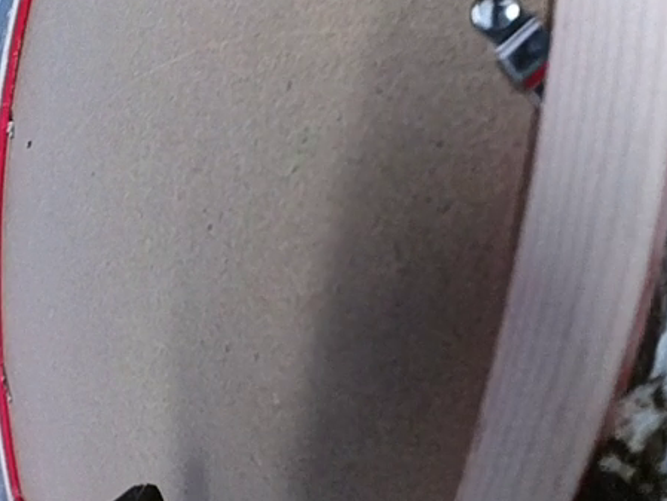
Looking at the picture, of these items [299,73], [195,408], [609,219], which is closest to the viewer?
[609,219]

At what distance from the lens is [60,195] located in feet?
0.768

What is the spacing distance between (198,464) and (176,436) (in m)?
0.015

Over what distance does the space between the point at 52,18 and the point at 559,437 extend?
0.326 m

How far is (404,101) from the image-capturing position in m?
0.116

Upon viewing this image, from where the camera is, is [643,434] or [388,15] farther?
[388,15]

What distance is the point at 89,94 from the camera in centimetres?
21.5

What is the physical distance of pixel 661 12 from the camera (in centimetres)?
7.3

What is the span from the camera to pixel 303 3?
5.31 inches

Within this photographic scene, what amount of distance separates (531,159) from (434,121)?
0.081 ft

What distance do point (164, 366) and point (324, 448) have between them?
75 millimetres

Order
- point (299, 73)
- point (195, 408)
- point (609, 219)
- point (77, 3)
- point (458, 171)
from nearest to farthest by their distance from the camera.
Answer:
point (609, 219) → point (458, 171) → point (299, 73) → point (195, 408) → point (77, 3)

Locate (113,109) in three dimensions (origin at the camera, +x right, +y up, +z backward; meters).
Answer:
(-0.095, 0.060, -0.199)

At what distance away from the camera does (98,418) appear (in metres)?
0.214

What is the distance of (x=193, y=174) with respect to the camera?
164 mm

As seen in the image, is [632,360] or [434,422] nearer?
[632,360]

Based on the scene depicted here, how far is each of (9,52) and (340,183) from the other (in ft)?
1.001

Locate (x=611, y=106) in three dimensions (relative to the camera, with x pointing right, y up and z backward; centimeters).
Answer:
(5.1, 2.7, -8.2)

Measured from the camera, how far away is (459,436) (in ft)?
0.357

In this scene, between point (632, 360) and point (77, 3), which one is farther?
point (77, 3)

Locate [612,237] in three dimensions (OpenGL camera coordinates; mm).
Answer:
(50, 2, -82)

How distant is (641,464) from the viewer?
85 mm

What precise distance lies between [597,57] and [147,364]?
177 millimetres
